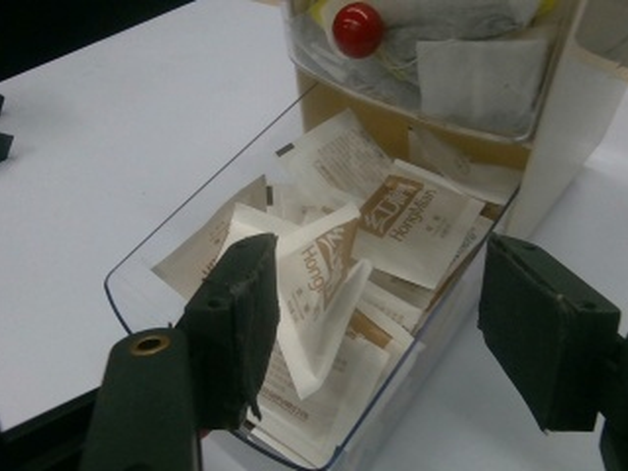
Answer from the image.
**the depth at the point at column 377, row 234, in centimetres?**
17.9 cm.

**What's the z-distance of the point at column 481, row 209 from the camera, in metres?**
0.193 m.

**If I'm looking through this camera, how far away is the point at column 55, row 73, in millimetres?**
452 mm.

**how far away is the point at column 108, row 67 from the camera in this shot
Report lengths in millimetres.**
448 mm.

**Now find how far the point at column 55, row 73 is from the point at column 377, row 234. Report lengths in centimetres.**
43.1 cm.

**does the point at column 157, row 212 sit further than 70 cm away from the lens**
No.

